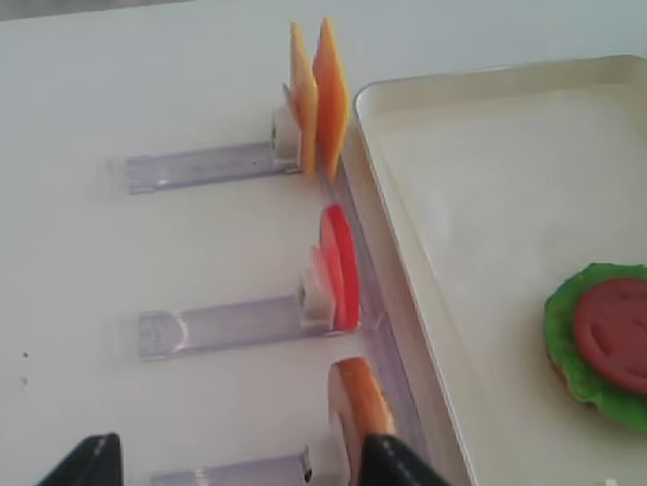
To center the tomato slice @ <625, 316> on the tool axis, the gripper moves 242 millimeters to the right and 92 millimeters down.
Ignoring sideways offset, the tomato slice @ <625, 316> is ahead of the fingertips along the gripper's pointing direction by 286 millimeters.
